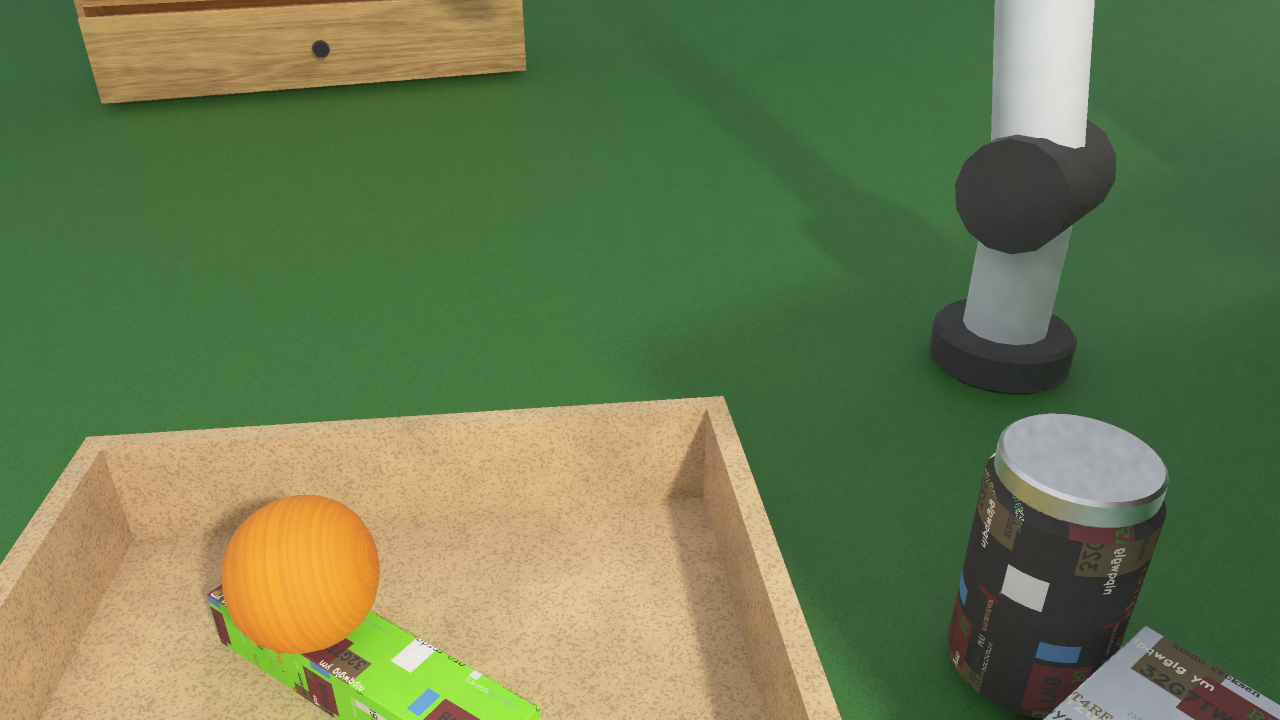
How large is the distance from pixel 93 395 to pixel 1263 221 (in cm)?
121.9

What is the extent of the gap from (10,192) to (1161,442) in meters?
1.290

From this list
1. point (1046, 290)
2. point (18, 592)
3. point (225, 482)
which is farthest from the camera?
point (1046, 290)

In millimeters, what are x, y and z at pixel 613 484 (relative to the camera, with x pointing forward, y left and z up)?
(638, 18, -83)

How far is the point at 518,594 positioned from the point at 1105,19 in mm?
2144

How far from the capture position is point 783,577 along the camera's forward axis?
1.578 feet

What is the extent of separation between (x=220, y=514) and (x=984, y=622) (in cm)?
46.5

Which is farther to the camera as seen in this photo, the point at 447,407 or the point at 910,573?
the point at 447,407

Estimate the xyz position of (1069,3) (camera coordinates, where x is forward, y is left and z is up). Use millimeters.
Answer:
(655, -295, 245)

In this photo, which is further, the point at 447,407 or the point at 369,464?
the point at 447,407

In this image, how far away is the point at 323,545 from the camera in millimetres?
450

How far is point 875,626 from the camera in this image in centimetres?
55.3

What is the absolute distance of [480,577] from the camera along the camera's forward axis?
0.584 m

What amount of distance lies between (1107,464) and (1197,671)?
101 mm

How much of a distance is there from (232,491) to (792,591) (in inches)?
14.22

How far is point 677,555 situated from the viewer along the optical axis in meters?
0.601

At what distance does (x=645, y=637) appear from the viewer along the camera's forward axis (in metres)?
0.542

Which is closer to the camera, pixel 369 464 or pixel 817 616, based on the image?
pixel 817 616

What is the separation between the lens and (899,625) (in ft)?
1.817

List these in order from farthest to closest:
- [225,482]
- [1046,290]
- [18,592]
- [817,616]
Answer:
[1046,290] > [225,482] > [817,616] > [18,592]

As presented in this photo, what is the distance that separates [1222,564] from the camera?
0.598 meters

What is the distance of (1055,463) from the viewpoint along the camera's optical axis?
0.451m

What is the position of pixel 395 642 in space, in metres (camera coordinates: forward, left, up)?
(0.488, 0.125, -0.145)
